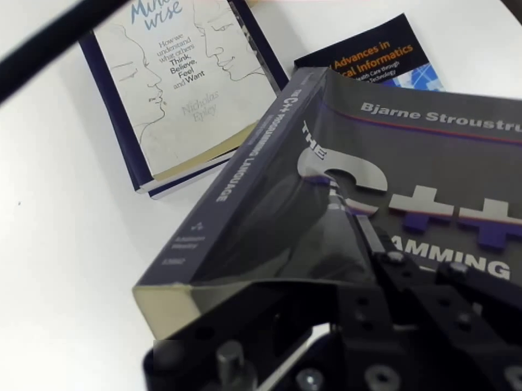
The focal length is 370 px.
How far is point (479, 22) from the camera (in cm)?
48.8
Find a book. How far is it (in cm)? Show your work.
Position in the image: (188, 72)
Endpoints: (109, 115), (266, 41)
Size in pixels = sqrt((266 - 109)^2 + (115 - 41)^2) = 174 px
True size ≈ 19.7 cm
Distance from the camera = focal length * true size / size in pixels = 370 * 19.7 / 174 = 41.9 cm
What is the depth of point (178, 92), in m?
0.402
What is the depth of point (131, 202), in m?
0.460
